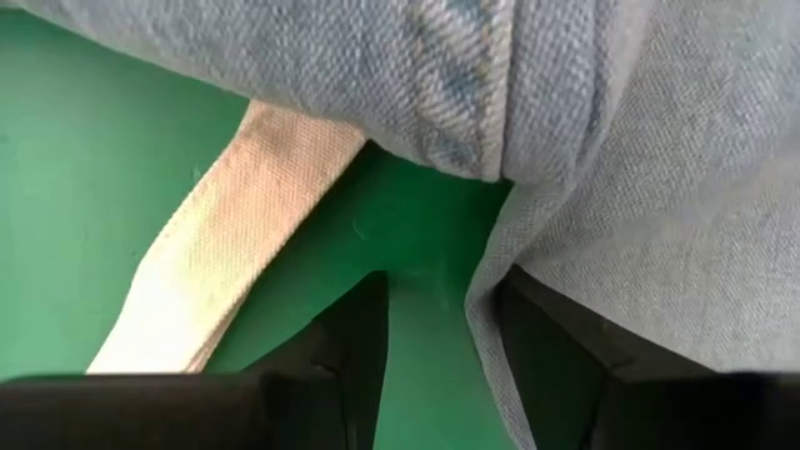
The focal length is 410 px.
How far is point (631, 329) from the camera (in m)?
0.103
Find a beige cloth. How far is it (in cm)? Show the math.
Position in the image: (290, 151)
Opposite edges: (172, 215), (258, 275)
Size in the image = √((258 − 172)² + (275 − 215)²) = 105 px
Physical size ≈ 2.6 cm
Depth = focal length × physical size ÷ size in the image = 410 × 2.6 ÷ 105 = 10.2 cm
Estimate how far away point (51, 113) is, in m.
0.096
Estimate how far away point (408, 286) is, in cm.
10.6
